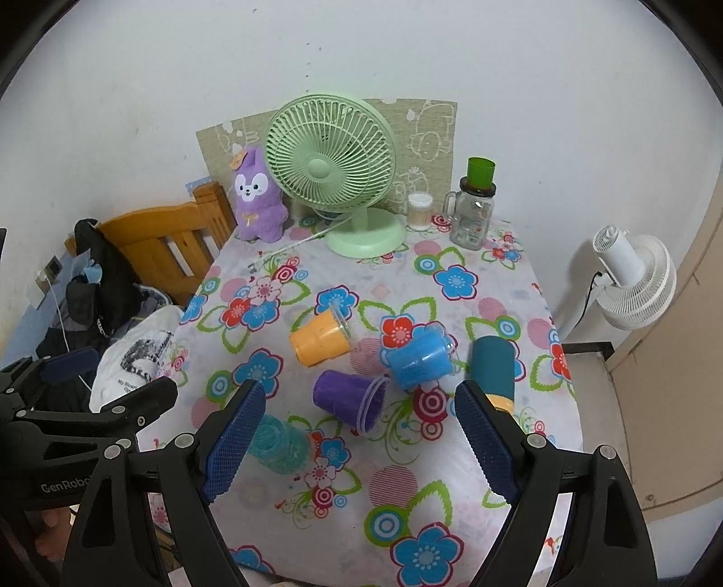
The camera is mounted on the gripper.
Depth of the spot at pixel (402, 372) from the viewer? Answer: The depth is 34.2cm.
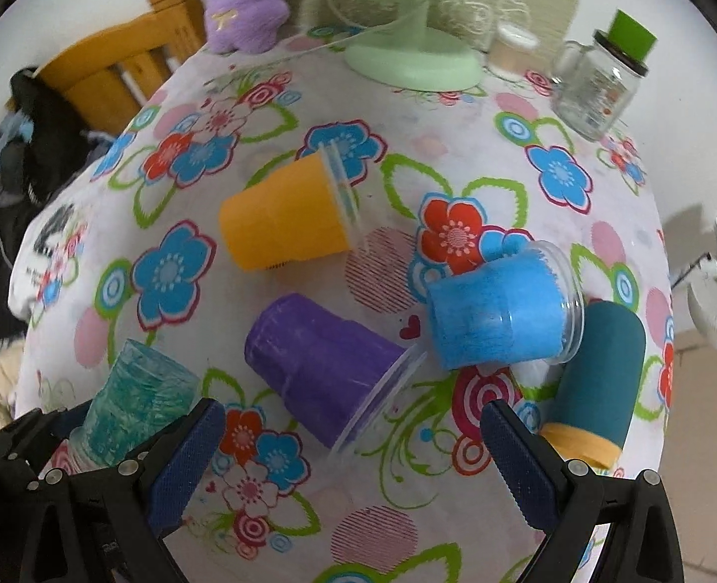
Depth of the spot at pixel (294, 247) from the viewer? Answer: The depth is 18.0cm.
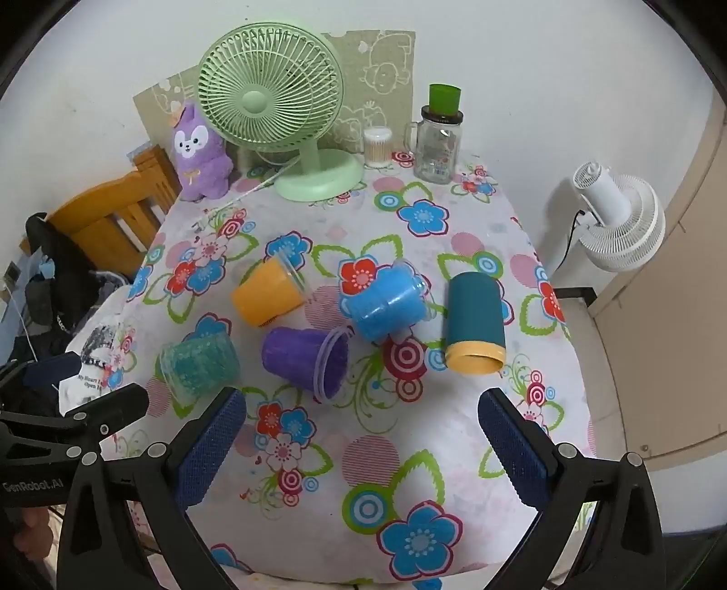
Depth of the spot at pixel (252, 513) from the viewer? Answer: The depth is 22.9cm.
